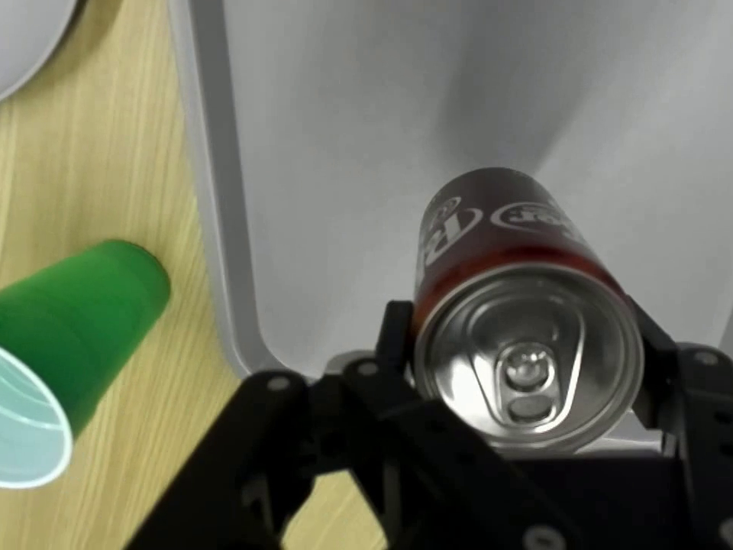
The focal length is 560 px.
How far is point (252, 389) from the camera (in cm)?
11.3
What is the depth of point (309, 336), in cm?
34.3
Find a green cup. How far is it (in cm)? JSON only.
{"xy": [21, 354], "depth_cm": 22.7}
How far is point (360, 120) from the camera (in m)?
0.277
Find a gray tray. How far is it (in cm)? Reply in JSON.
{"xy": [679, 109], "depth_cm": 25.5}
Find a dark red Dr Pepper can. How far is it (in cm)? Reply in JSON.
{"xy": [527, 348], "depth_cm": 13.5}
